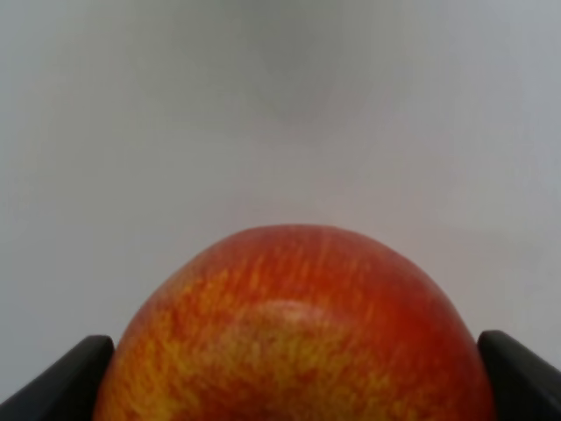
By my estimate, the apple at 294,333 is 3.3 inches from the camera.
The straight-line distance between the apple at 294,333 and the point at 522,24 is 4.0 inches.
The z-distance from the camera to the point at 173,361 is 3.4 inches.
The camera sees the point at 278,345 at a depth of 3.3 inches.
Of the point at 522,24 and the point at 483,397, the camera is closer to the point at 483,397.
In camera coordinates, the point at 188,184 has a depth of 5.9 inches.
The range from the camera to the point at 58,49 is 5.7 inches.
